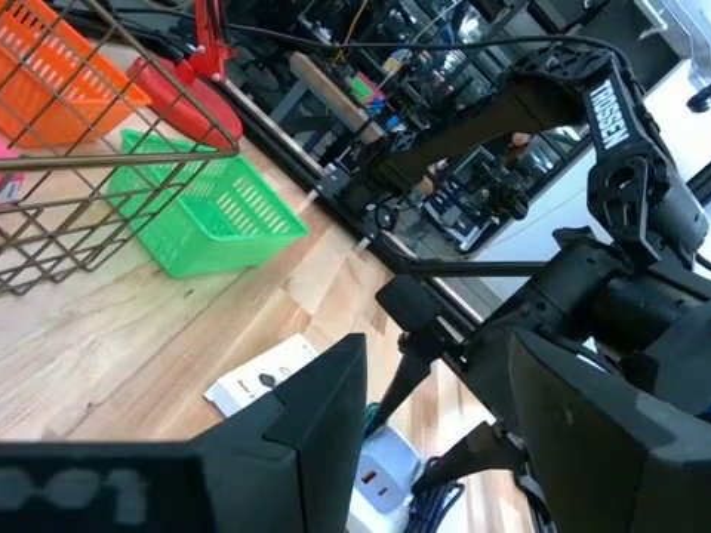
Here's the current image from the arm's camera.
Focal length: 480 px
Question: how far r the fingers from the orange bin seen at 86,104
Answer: about 36.2 cm

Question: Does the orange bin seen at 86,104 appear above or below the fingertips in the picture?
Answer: above

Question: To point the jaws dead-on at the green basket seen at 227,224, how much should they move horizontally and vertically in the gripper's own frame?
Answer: left by 18.5 cm / down by 6.4 cm

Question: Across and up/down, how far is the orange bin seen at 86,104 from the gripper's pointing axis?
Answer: left by 23.9 cm / up by 5.2 cm

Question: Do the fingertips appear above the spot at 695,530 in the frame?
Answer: yes

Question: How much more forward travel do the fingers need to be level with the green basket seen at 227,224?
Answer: about 36.9 cm

